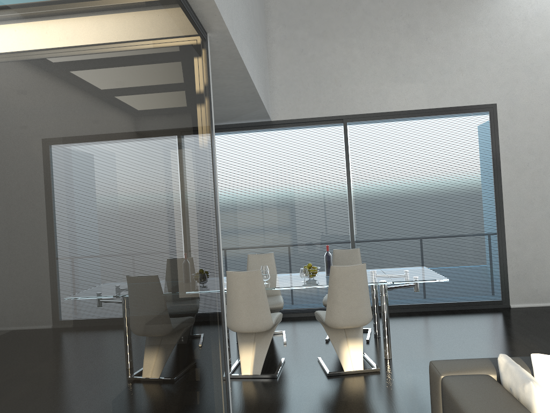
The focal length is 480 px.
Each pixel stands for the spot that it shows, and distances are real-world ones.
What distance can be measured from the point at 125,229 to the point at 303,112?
5.14 metres

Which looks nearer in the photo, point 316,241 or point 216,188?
point 216,188

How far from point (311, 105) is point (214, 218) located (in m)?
3.80

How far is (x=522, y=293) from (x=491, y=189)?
1436mm

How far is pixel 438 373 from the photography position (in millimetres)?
2257

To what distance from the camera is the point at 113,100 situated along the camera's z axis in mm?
1604

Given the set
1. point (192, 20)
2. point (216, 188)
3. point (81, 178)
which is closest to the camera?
point (81, 178)

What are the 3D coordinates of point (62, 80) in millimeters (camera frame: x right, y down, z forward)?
(-570, -338, 1277)

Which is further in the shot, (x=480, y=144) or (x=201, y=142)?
(x=480, y=144)

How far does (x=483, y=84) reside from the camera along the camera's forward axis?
633 cm

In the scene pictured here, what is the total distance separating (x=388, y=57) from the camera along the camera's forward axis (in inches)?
253

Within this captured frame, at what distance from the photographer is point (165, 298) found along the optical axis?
6.64 feet

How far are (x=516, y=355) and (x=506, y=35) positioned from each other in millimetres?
4184

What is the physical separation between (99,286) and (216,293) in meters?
1.66

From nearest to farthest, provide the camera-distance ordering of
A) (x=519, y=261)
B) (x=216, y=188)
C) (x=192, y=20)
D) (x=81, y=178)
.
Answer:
(x=81, y=178) < (x=192, y=20) < (x=216, y=188) < (x=519, y=261)

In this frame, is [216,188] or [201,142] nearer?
[201,142]

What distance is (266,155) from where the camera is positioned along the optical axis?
6.55 metres

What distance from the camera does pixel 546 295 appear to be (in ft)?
20.5

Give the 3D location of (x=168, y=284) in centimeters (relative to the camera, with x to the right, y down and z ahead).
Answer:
(-46, 34, 208)

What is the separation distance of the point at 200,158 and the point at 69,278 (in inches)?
65.2

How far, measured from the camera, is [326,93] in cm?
649

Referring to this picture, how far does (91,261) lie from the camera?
1.37m

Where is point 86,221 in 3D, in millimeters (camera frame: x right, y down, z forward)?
(-539, 44, 1364)
